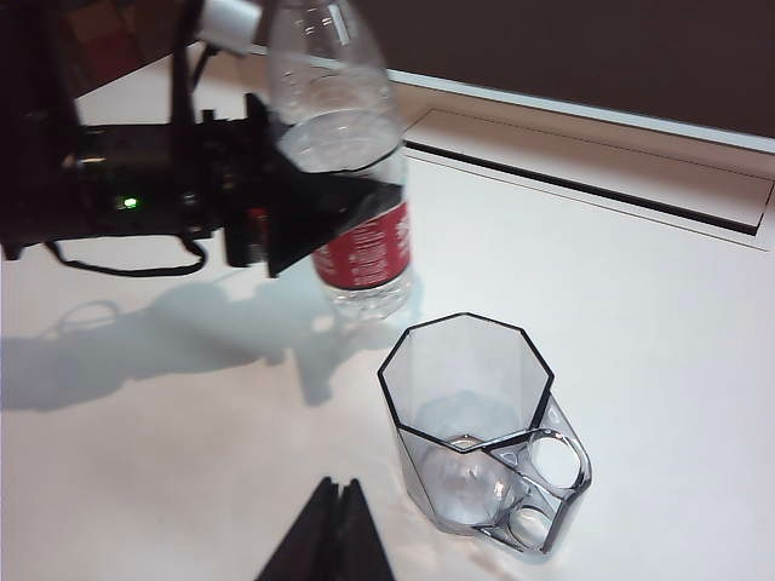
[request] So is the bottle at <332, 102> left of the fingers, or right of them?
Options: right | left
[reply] left
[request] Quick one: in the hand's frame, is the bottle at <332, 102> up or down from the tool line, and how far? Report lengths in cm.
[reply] 2.0 centimeters up.
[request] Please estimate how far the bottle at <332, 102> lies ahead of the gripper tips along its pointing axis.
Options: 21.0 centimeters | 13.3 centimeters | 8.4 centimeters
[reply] 21.0 centimeters
